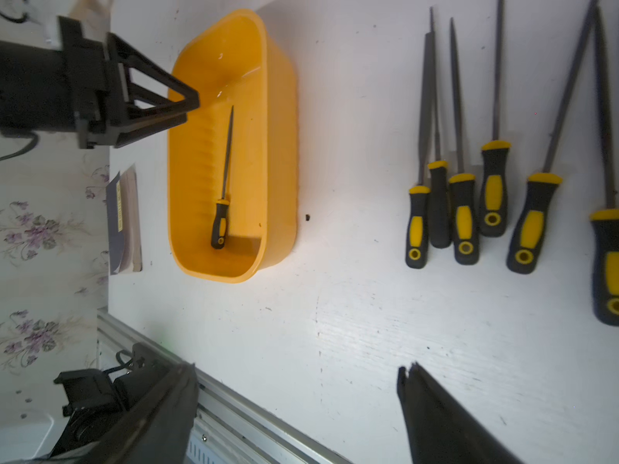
Is it more than 20 centimeters from the camera to pixel <270, 385>? (Y/N)

Y

Guess how far pixel <498, 242> is from the lens. Tell me briefly.

Estimated at 19.7 centimeters.

Which is at less depth: pixel <41, 251> or pixel <332, 251>? Tell me briefly.

Pixel <332, 251> is closer to the camera.

If I'm looking through this camera, how far away is pixel <369, 84>? Tell me briefly.

The camera is 24.1 centimeters from pixel <369, 84>.

From where the camera sits, does pixel <404, 297> lie nearer than pixel <196, 164>? (Y/N)

Y

How far is pixel <196, 164> to pixel <270, 385>? Tell me briefly.

It's about 27.5 centimeters.

